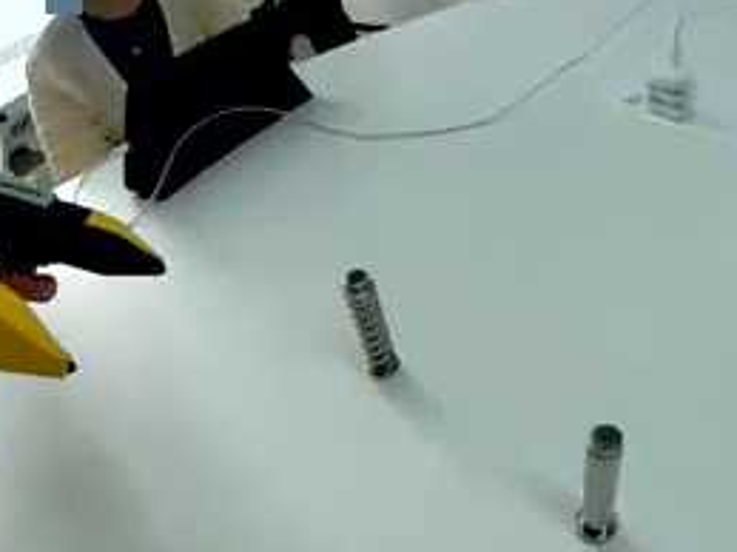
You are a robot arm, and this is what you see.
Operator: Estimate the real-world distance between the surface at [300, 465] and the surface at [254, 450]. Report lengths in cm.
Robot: 2.7 cm.
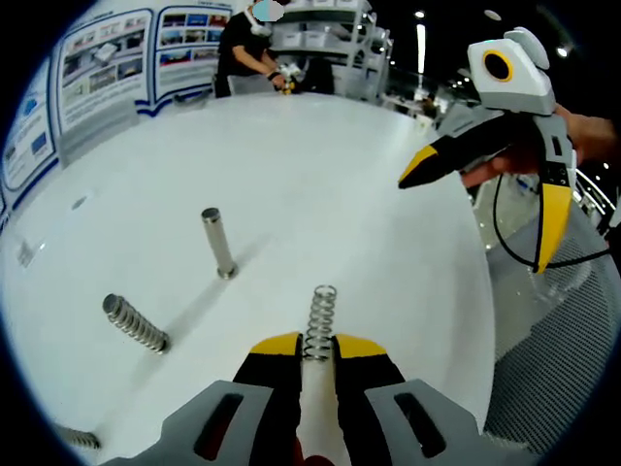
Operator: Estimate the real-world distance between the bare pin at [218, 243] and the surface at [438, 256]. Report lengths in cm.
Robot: 19.9 cm.
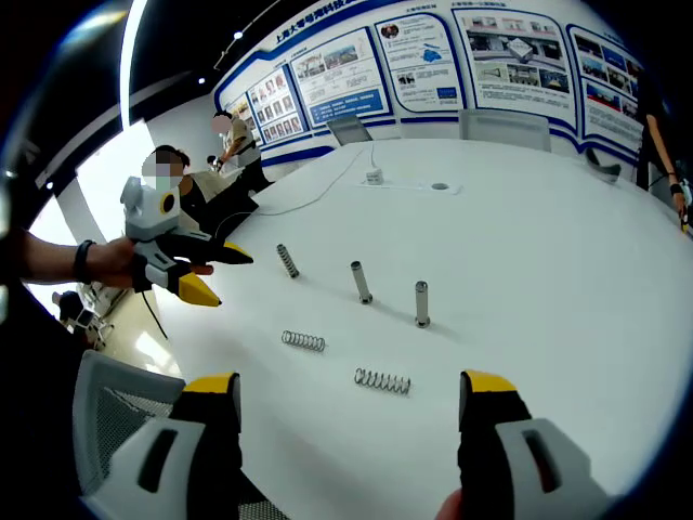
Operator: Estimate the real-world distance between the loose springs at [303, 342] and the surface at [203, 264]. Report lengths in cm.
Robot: 17.4 cm.
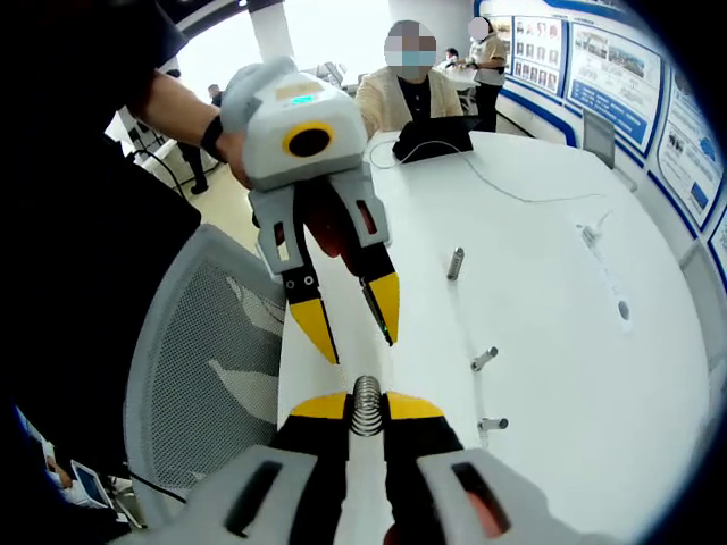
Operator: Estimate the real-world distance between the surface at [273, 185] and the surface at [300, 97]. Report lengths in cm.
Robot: 6.3 cm.
